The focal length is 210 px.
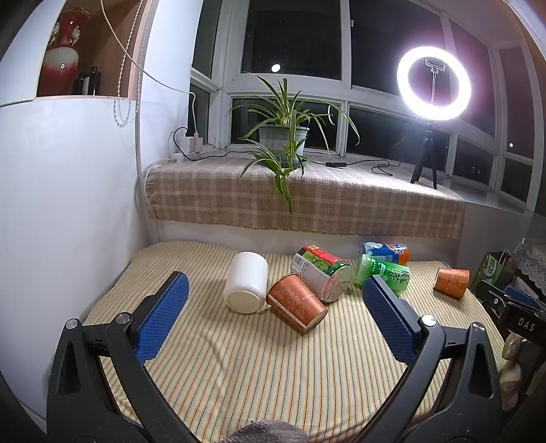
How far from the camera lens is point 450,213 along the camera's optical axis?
1.530ft

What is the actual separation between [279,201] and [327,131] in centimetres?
89.3

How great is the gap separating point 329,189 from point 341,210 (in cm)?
6.2

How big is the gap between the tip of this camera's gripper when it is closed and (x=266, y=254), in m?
0.40

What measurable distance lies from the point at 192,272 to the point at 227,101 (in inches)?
41.79

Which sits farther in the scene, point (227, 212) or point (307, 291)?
point (227, 212)

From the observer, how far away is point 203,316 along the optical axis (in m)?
0.32

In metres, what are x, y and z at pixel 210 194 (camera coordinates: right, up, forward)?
(-0.154, 0.050, 0.495)

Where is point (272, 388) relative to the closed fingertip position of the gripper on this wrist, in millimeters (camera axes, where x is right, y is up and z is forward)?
(-1, -195, 77)

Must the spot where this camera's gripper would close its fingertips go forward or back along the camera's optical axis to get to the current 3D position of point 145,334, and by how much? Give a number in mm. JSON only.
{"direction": "back", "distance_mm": 70}

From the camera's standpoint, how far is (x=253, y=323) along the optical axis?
1.046 feet

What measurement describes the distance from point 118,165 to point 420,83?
3.018 feet

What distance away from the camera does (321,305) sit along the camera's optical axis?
303 mm

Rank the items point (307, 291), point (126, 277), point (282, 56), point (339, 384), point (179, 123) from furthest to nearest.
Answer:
point (282, 56), point (179, 123), point (126, 277), point (307, 291), point (339, 384)

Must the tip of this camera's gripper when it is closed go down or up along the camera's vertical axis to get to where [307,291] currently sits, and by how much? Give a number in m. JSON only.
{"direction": "down", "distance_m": 0.089}

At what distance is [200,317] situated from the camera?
0.32m

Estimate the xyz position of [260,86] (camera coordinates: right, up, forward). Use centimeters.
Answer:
(-7.7, 75.5, 105.5)

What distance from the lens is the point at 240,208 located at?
505 mm

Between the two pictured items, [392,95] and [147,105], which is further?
[392,95]

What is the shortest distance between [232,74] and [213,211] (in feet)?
3.21

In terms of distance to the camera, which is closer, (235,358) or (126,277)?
(235,358)

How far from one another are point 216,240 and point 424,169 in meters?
1.43

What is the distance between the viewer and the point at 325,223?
1.657ft

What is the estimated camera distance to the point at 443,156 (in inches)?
45.06

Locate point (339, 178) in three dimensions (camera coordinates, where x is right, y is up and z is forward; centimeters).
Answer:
(16.4, 9.2, 49.6)

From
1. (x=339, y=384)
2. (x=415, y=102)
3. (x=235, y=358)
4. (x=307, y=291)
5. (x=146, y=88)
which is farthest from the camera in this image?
(x=415, y=102)

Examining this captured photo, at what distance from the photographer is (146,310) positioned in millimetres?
70
